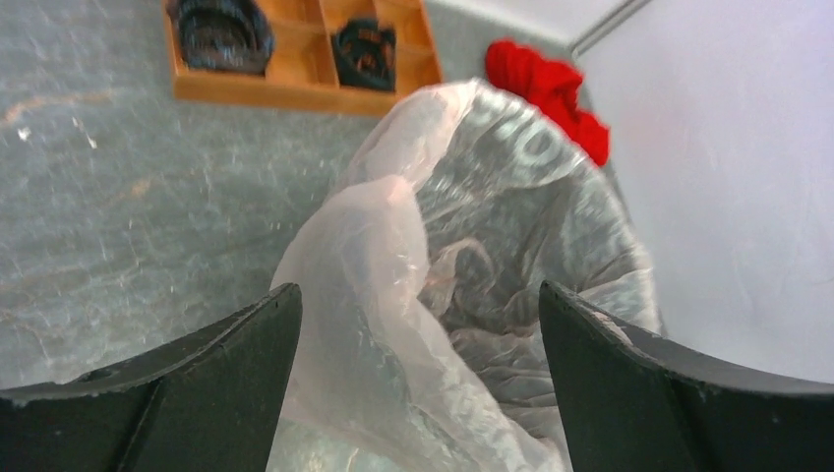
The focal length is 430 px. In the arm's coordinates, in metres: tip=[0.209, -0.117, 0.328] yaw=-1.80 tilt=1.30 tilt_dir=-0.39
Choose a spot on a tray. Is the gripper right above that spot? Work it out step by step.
Tray: at (299, 86)
Where the gripper would land: (360, 314)
Error right in the image ≈ 0.005 m, after correcting for the viewing angle (in raw pixels, the point is left of the landing spot)
Error up in the image ≈ 0.298 m
Image right, in the arm's axes = (cos(yaw), sin(yaw)) = (cos(-1.80), sin(-1.80)) = (-0.227, -0.974)
Image up, in the arm's axes = (-sin(yaw), cos(yaw)) = (0.974, -0.227)
Move = error right × image right + error up × image up = 0.005 × (-0.227, -0.974) + 0.298 × (0.974, -0.227) = (0.289, -0.073) m
Goal = tip + move = (0.209, -0.117) + (0.289, -0.073) = (0.498, -0.190) m
Distance to move = √(0.289² + (-0.073)²) = 0.298 m
Lined up (within 0.02 m)? 0.298 ≥ 0.02, so no
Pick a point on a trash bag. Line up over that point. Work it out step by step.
Trash bag: at (470, 210)
Where the gripper would land: (360, 314)
Error right in the image ≈ 0.142 m
Error up in the image ≈ 0.122 m
Image right, in the arm's axes = (cos(yaw), sin(yaw)) = (cos(-1.80), sin(-1.80)) = (-0.227, -0.974)
Image up, in the arm's axes = (-sin(yaw), cos(yaw)) = (0.974, -0.227)
Move = error right × image right + error up × image up = 0.142 × (-0.227, -0.974) + 0.122 × (0.974, -0.227) = (0.087, -0.166) m
Goal = tip + move = (0.209, -0.117) + (0.087, -0.166) = (0.296, -0.283) m
Distance to move = √(0.087² + (-0.166)²) = 0.187 m
Lined up before moving (within 0.02 m)? 0.187 ≥ 0.02, so no
